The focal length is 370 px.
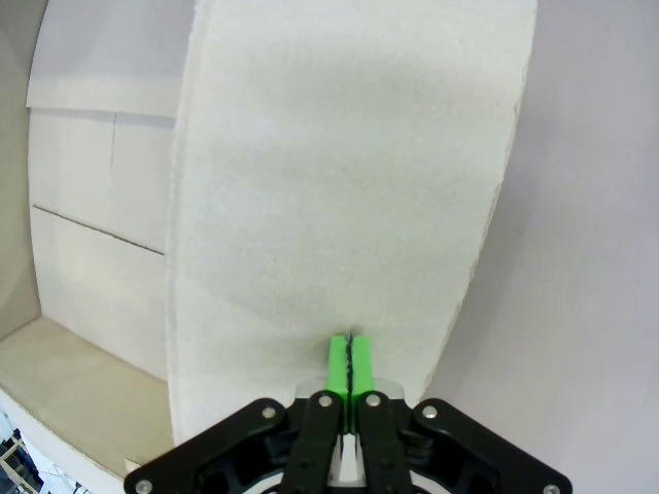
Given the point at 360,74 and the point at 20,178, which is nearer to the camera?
the point at 360,74

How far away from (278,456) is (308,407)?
0.018 m

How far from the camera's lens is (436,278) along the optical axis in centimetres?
12.0

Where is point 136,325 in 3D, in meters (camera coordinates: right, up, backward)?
(-0.164, -0.062, -0.278)

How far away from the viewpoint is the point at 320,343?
0.131 metres

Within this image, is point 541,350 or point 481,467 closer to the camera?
point 481,467

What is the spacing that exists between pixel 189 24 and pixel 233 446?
0.234 m

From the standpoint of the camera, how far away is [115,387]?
26.8 cm

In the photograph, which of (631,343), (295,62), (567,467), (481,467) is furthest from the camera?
(567,467)

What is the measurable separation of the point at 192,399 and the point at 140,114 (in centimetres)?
19.0

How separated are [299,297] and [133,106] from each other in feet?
0.646

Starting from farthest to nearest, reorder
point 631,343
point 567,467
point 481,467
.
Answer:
point 567,467, point 631,343, point 481,467

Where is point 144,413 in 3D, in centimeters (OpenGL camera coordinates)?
(-15.1, -13.1, -25.5)

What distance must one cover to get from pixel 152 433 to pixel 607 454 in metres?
0.396

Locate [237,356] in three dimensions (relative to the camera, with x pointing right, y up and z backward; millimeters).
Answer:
(-36, -40, -135)

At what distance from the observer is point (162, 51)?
20.1 cm

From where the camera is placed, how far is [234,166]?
0.363 feet

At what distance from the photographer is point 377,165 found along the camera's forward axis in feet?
0.356

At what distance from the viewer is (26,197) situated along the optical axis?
10.37 inches

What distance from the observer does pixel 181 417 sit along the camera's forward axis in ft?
0.510

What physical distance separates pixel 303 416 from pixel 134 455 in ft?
0.687

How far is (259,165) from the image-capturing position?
110 millimetres

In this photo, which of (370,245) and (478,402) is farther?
(478,402)
